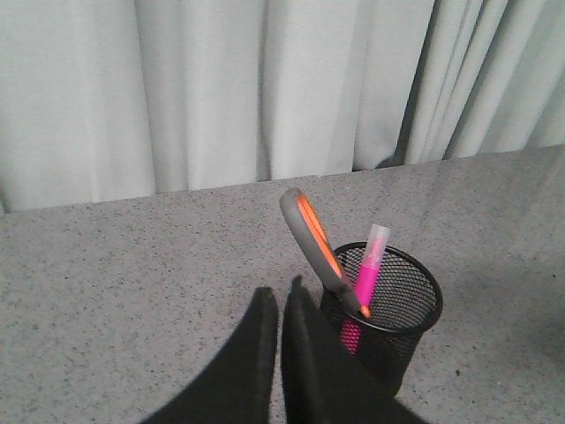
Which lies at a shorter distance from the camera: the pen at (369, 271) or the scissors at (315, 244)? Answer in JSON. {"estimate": "scissors"}
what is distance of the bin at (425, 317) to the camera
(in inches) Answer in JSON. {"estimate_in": 12.3}
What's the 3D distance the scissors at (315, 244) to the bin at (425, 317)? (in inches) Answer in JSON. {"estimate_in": 4.3}
